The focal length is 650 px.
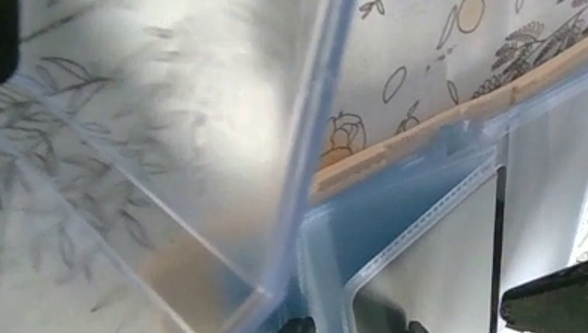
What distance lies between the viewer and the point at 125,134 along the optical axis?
0.11 m

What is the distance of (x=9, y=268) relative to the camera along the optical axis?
103 millimetres

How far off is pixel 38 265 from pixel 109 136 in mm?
24

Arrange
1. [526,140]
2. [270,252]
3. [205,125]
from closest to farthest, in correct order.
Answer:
[205,125], [270,252], [526,140]

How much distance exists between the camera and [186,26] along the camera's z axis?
10.6cm

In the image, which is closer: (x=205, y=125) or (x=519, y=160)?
(x=205, y=125)

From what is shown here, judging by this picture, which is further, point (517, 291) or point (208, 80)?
point (517, 291)

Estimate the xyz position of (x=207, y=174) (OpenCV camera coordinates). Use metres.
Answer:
(-0.015, 0.002, 0.120)

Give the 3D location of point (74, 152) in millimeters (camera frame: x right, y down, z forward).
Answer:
(-33, -2, 103)

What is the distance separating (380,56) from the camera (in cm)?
13.6

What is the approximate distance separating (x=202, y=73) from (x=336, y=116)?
0.112ft

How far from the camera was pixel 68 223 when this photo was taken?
107 millimetres

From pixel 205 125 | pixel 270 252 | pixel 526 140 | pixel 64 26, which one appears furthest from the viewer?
pixel 526 140

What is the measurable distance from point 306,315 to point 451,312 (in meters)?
0.06

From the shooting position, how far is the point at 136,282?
0.392 ft

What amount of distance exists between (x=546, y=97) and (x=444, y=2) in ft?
0.17

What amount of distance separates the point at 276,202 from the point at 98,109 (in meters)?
0.04

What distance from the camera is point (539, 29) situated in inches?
6.62

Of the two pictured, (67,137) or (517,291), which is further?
(517,291)

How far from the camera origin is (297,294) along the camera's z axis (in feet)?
0.47

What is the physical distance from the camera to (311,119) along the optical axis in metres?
0.13

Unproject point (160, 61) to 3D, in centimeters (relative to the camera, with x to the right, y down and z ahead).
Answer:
(-2.0, -1.6, 10.6)
